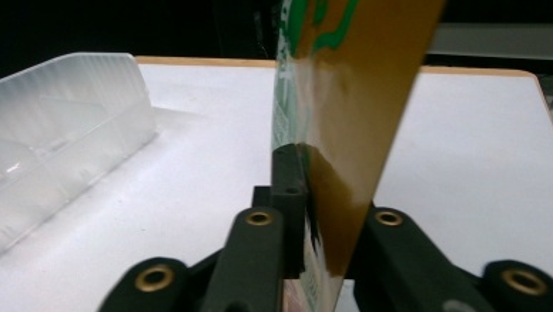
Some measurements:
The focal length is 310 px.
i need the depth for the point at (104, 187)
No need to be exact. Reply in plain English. The estimated depth of the point at (104, 187) from the camera is 30cm.
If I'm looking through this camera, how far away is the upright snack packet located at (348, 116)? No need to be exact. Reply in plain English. The upright snack packet located at (348, 116) lies at roughly 6cm from the camera.
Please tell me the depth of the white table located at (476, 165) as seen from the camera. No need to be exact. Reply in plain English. Measured from the camera, the white table located at (476, 165) is 26cm away.
